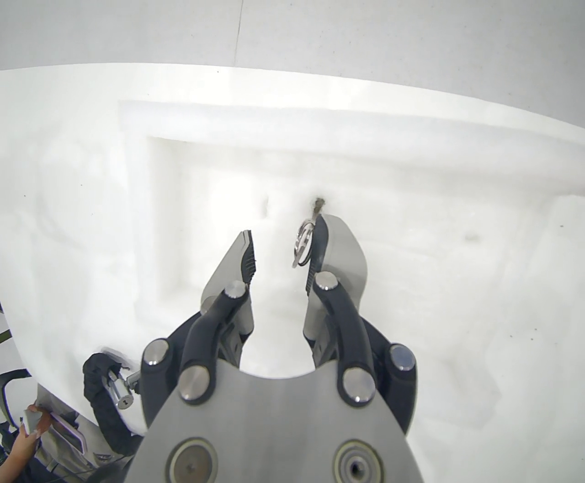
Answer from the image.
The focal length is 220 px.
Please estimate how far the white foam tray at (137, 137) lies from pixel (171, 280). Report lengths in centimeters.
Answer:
The real-world distance between the white foam tray at (137, 137) and pixel (171, 280) is approximately 10.4 centimeters.
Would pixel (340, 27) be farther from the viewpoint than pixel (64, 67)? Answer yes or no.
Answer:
Yes.
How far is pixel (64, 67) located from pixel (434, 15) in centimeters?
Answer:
A string stretched from pixel (64, 67) to pixel (434, 15) would measure 84.9 centimeters.
